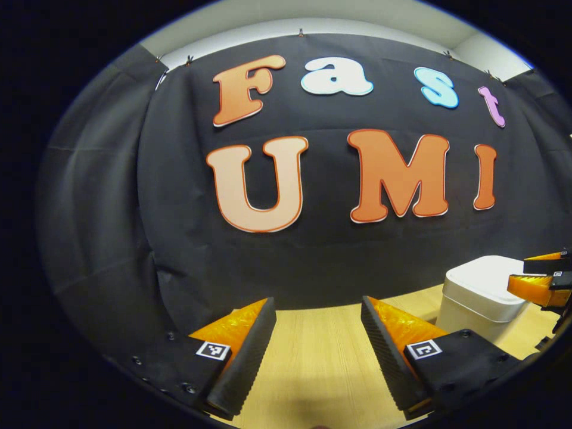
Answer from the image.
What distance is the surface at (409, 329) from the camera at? I'd estimate 7.1 centimetres.
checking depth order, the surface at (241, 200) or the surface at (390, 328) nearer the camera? That's the surface at (390, 328).
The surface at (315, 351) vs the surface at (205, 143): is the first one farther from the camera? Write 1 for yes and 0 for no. 0
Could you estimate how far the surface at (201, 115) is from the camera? Its depth is about 57.6 centimetres.
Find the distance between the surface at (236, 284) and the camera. 62.9 centimetres from the camera.
